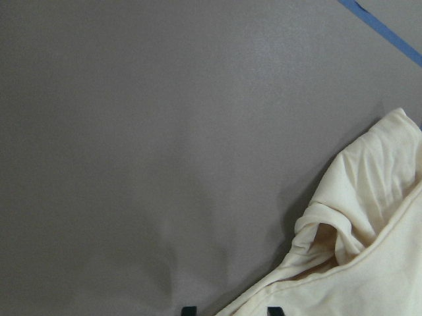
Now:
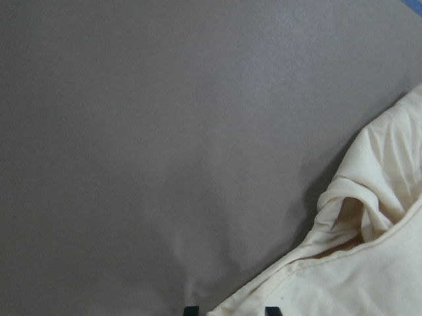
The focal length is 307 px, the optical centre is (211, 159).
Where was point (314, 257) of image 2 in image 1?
[291, 279]
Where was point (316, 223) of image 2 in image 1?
[294, 246]
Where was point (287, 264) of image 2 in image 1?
[266, 287]
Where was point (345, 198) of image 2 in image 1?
[320, 224]
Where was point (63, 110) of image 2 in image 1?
[48, 143]
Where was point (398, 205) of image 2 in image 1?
[370, 229]
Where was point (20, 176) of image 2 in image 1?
[5, 209]
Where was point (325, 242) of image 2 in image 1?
[301, 264]
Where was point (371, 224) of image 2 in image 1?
[344, 248]
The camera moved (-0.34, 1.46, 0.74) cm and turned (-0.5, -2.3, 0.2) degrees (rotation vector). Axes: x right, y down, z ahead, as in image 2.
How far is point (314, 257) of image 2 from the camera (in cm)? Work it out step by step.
In image 1: (291, 279)
Lens distortion: small
Corrected for the turn = (291, 279) rotated by (0.5, 2.3, -0.2) degrees = (304, 277)
Shift in y = 277 − 257 = 20 px
Pixels from centre = 277 − 159 = 118 px
Depth = (focal length × move down − pixels from centre × move ahead) / shift = (307 × 1.46 − 118 × 0.74) / 20 = (448.22 − 87.32) / 20 = 360.9 / 20 = 18.0 cm
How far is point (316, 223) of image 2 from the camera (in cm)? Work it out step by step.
In image 1: (294, 246)
Lens distortion: small
Corrected for the turn = (294, 246) rotated by (0.5, 2.3, -0.2) degrees = (307, 244)
Shift in y = 244 − 223 = 21 px
Pixels from centre = 244 − 159 = 85 px
Depth = (focal length × move down − pixels from centre × move ahead) / shift = (307 × 1.46 − 85 × 0.74) / 21 = (448.22 − 62.9) / 21 = 385.32 / 21 = 18.3 cm
